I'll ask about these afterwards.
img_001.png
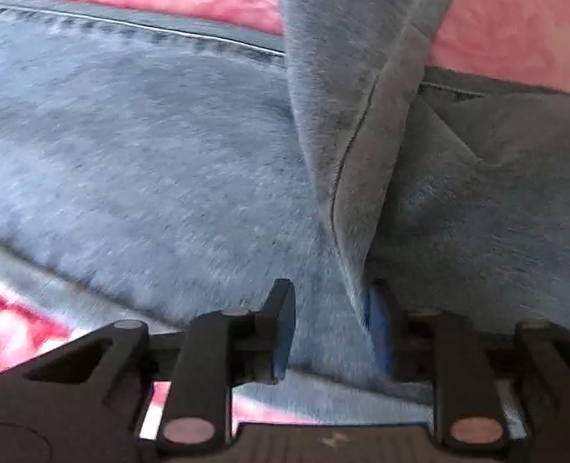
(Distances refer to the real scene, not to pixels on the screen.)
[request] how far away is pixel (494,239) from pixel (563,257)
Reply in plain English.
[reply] Around 3.6 cm.
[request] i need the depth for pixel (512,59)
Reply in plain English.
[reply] 26.4 cm.
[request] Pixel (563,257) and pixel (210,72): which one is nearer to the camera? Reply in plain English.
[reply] Pixel (563,257), it seems.
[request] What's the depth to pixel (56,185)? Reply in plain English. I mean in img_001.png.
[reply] Its depth is about 22.7 cm.
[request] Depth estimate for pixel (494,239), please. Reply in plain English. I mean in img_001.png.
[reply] Roughly 20.7 cm.
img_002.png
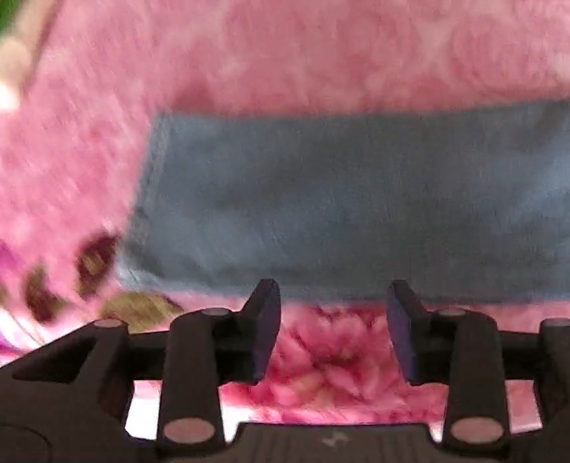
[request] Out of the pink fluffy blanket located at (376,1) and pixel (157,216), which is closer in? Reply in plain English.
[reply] Pixel (157,216) sits closer.
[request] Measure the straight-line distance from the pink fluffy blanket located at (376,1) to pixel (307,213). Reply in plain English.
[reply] My estimate is 27.8 cm.
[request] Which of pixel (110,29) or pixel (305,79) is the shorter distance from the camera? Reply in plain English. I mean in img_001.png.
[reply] I'd say pixel (305,79).
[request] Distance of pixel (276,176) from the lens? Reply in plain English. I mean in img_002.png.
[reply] I'd say 40.9 cm.
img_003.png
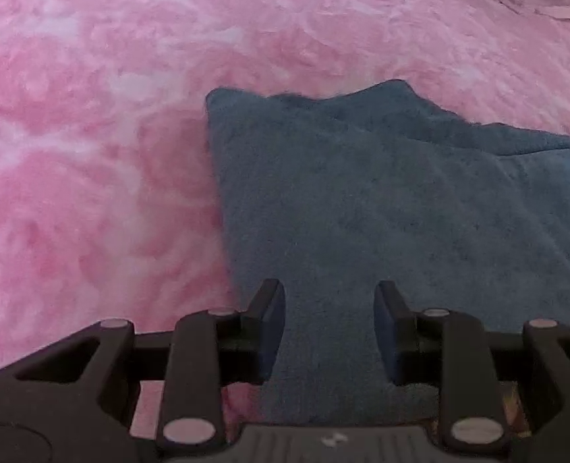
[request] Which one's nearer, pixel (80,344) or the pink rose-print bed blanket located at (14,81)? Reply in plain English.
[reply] That's pixel (80,344).
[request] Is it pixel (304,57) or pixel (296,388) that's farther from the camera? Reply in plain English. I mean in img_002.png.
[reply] The farther one is pixel (304,57).
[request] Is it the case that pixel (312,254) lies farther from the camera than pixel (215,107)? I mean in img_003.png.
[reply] No
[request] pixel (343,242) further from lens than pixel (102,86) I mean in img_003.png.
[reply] No
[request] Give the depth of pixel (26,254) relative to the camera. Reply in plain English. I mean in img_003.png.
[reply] Close to 22.0 cm.
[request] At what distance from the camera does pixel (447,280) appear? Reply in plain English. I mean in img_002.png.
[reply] Its depth is about 36.3 cm.
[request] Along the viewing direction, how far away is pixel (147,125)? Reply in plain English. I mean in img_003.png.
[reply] Around 31.1 cm.
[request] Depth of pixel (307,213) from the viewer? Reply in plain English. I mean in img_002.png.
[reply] It's roughly 39.4 cm from the lens.
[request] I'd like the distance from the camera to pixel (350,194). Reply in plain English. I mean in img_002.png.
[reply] 39.6 cm.
